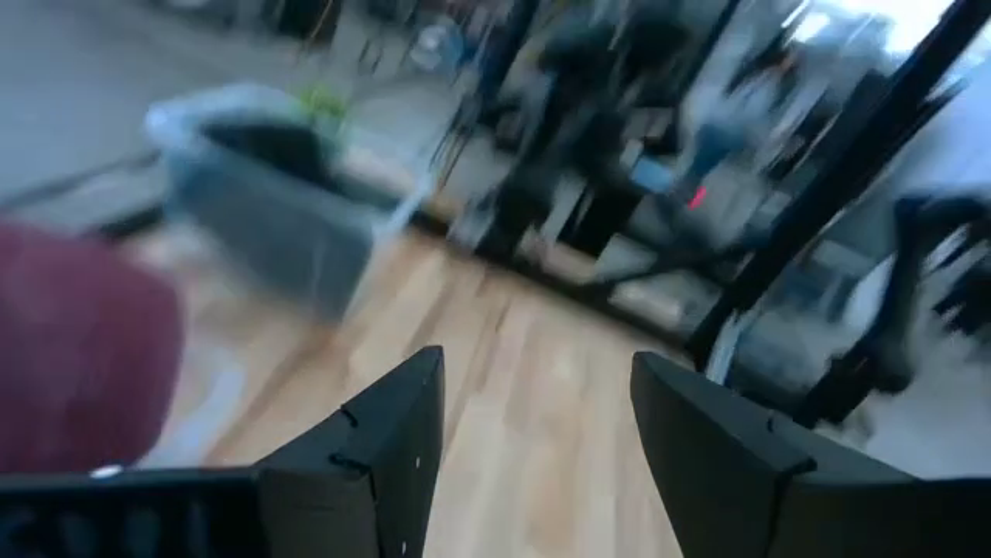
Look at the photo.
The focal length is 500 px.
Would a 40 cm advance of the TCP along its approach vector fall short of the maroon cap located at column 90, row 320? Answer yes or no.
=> No.
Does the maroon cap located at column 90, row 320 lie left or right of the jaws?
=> Looks like left.
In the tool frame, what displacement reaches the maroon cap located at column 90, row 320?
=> Shift 23.9 cm left, 5.8 cm down and 15.6 cm forward.
